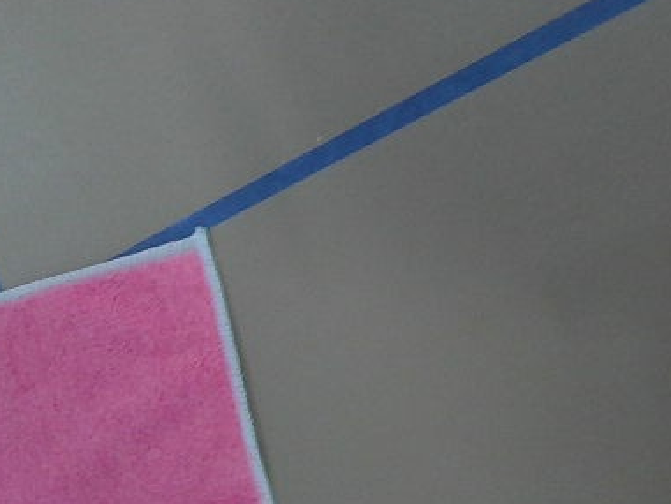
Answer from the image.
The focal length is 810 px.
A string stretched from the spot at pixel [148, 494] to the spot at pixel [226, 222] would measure 0.135 meters.
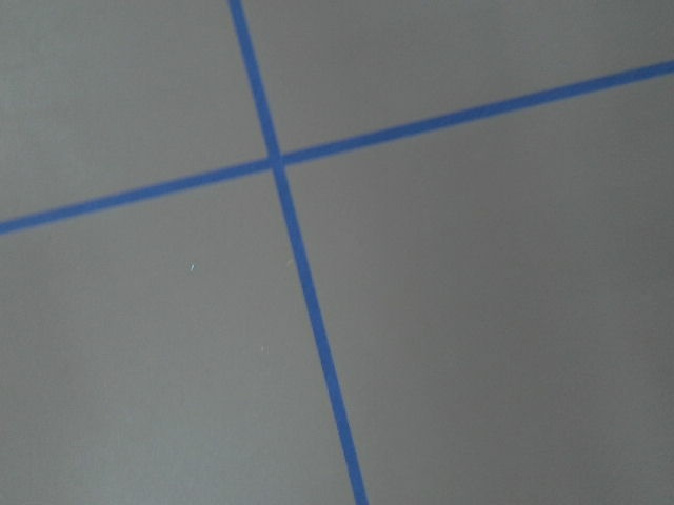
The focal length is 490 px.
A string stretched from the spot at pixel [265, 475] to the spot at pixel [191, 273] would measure 0.178 meters.
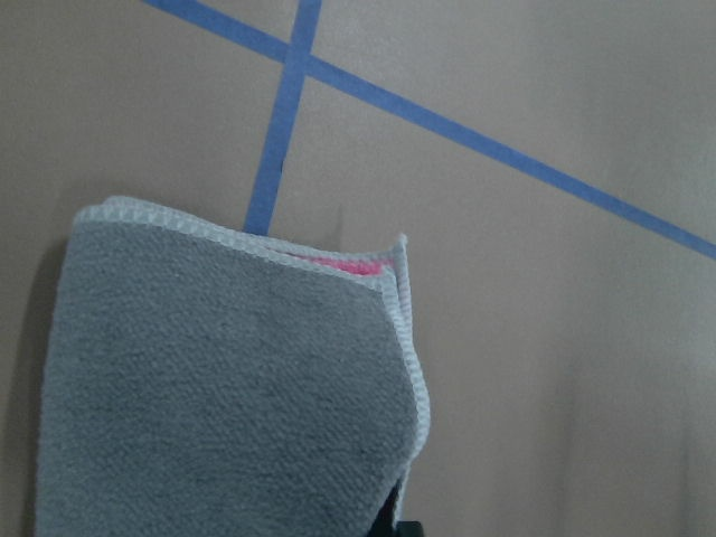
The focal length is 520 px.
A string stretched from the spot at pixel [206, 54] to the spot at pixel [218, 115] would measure 0.026 meters.
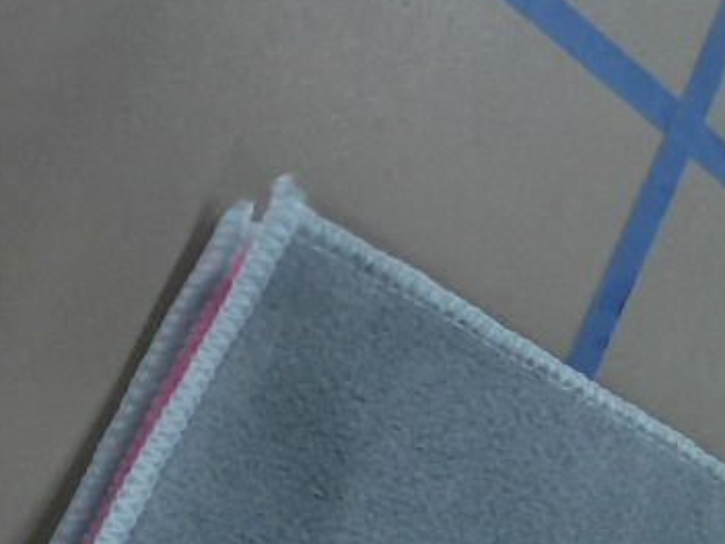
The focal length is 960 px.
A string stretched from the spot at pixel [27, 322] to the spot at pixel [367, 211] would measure 0.077 meters.
